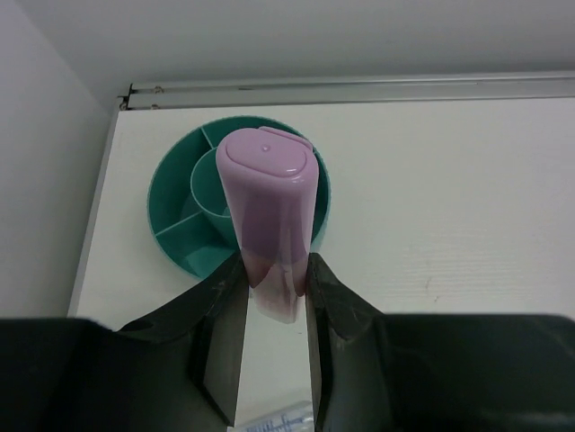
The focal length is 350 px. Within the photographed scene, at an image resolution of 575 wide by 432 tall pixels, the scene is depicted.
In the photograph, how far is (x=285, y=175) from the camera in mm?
71

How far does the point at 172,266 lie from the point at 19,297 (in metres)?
0.195

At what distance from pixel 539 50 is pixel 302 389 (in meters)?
0.489

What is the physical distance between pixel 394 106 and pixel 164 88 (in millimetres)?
301

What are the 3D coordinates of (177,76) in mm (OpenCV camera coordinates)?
(-156, -199, 485)

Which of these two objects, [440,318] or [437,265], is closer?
[440,318]

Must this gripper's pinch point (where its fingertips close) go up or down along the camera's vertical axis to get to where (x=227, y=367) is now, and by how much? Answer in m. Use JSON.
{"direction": "down", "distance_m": 0.024}

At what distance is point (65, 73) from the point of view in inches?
18.58

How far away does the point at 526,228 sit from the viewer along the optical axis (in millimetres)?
353

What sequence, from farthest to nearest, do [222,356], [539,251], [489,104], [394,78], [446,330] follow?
1. [394,78]
2. [489,104]
3. [539,251]
4. [222,356]
5. [446,330]

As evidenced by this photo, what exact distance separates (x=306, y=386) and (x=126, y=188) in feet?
0.938

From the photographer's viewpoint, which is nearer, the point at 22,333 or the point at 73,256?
the point at 22,333

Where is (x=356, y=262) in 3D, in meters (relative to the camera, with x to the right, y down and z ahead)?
(0.066, 0.042, 0.352)

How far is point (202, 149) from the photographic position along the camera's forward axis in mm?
315

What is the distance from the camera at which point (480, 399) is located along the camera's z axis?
2.9cm

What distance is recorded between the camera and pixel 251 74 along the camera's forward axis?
1.562 feet

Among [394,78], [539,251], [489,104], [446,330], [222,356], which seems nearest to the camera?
[446,330]

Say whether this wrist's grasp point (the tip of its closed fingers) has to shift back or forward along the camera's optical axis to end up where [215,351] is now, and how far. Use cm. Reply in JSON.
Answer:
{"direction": "back", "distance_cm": 7.0}

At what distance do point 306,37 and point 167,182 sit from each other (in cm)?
26.2

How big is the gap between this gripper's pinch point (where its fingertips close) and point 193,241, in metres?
0.151

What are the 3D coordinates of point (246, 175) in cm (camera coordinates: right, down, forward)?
(-0.9, -0.9, 7.3)

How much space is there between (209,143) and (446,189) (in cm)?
25.0

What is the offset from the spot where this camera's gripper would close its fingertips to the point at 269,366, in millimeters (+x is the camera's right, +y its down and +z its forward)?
(-13, 117, 171)

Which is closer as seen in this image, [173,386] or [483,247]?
[173,386]

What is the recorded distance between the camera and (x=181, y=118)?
429 mm

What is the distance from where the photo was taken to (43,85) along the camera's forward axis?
0.436 metres

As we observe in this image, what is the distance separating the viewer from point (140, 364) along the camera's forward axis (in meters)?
0.048
